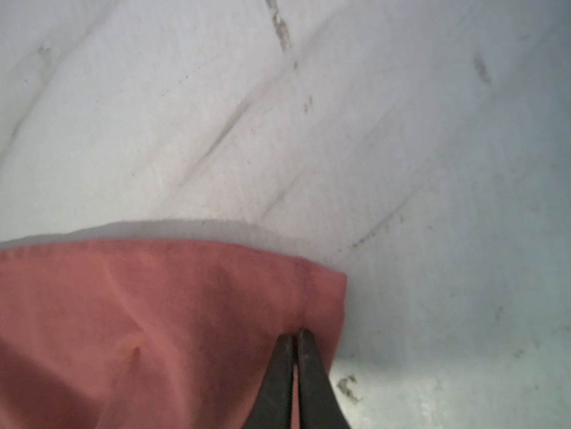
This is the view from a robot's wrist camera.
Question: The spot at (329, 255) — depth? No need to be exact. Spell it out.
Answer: nine centimetres

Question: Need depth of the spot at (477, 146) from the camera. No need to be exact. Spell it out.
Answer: eight centimetres

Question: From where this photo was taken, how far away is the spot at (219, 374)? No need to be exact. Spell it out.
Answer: ten centimetres

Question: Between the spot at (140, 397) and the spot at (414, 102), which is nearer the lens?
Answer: the spot at (414, 102)

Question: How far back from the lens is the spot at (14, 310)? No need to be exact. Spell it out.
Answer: thirteen centimetres

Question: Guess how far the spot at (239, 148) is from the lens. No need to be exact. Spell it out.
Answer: ten centimetres

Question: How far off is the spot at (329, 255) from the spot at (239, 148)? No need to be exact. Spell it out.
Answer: six centimetres

